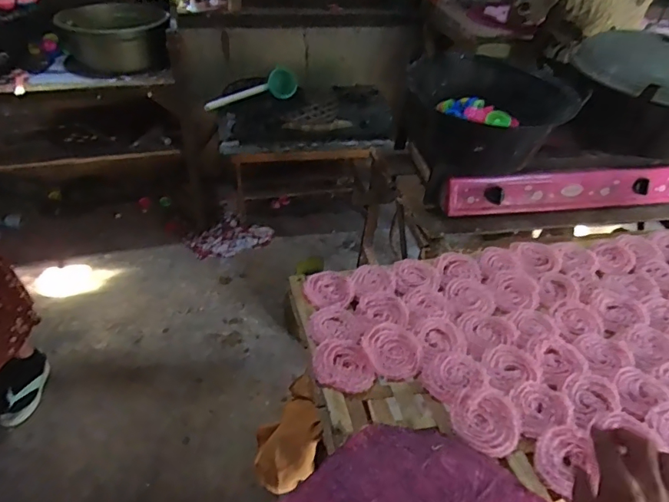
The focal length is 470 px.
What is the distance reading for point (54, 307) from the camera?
5.658ft

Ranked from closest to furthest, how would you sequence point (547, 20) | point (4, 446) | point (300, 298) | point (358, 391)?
1. point (358, 391)
2. point (300, 298)
3. point (4, 446)
4. point (547, 20)

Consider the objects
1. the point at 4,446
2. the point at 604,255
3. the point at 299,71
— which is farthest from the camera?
the point at 299,71

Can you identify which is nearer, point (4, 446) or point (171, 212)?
point (4, 446)

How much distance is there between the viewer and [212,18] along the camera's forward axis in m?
1.85

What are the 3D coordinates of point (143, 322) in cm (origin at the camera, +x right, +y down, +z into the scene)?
(-71.0, 26.4, 174.2)

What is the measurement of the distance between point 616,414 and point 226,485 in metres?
1.12

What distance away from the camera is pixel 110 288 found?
1.85 m

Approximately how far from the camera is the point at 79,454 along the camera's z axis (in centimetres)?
136.4

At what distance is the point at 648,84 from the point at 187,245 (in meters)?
1.67

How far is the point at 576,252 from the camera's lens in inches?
29.63

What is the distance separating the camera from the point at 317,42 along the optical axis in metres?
2.04

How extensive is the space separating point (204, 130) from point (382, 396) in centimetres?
175.3

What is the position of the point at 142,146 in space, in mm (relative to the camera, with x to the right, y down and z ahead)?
(-709, -384, 1742)

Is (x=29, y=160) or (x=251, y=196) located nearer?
(x=29, y=160)

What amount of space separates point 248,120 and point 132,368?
3.329ft

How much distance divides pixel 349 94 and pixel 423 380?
1562 millimetres

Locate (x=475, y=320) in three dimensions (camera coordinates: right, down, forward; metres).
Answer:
(0.193, 0.095, 0.645)

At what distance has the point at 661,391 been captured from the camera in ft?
1.82

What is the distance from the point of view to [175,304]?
1.79m

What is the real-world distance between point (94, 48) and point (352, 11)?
1.05m

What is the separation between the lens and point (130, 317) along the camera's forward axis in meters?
1.78

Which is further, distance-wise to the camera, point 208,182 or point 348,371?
point 208,182
